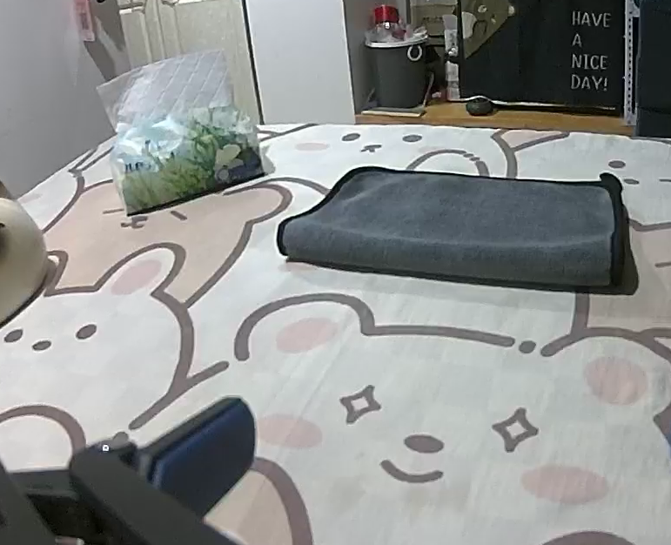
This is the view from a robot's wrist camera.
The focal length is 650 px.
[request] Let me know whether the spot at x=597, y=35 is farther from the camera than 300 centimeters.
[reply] no
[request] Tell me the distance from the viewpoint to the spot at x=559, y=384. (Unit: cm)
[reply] ~40.2 centimeters
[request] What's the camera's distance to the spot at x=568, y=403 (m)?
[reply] ~0.386 meters
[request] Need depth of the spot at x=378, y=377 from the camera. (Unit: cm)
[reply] ~44.1 centimeters
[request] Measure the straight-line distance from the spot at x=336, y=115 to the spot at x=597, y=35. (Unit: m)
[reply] ~1.060 meters
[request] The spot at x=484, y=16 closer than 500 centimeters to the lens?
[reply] yes
